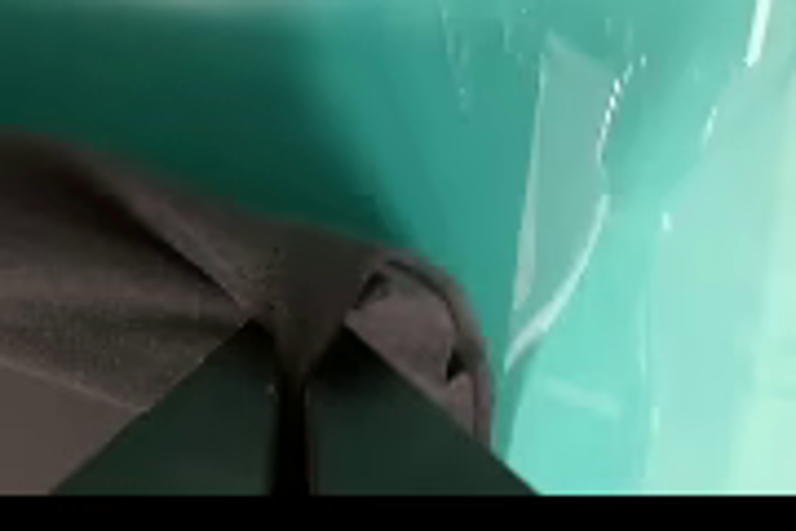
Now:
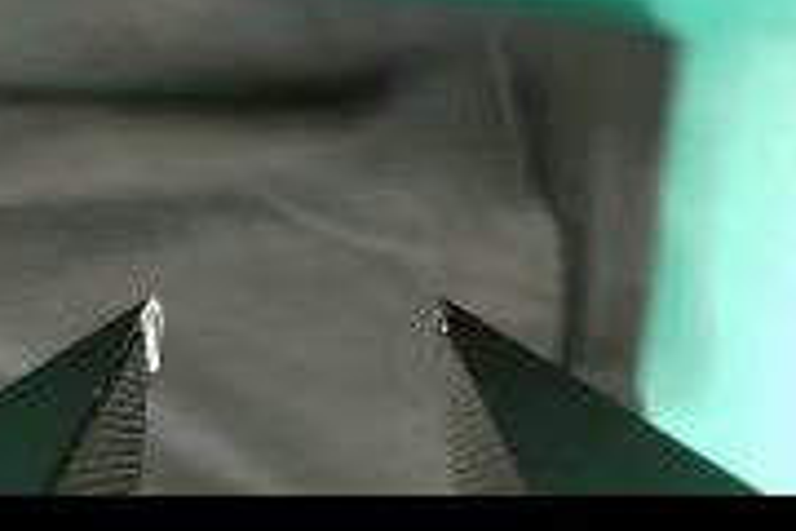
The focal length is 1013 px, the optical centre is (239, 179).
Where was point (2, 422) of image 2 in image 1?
on the gripper
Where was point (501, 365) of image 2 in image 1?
on the gripper
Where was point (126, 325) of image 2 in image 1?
on the gripper
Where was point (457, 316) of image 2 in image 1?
on the gripper
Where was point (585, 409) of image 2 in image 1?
on the gripper
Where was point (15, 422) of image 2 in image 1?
on the gripper
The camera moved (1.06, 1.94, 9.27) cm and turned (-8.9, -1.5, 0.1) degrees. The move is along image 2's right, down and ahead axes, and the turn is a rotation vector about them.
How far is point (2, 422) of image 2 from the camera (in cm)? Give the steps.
In image 1: it moves with the camera, so can't triangulate
Estimated depth ≈ 12.1 cm
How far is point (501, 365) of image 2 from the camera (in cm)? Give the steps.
In image 1: it moves with the camera, so can't triangulate
Estimated depth ≈ 13.4 cm
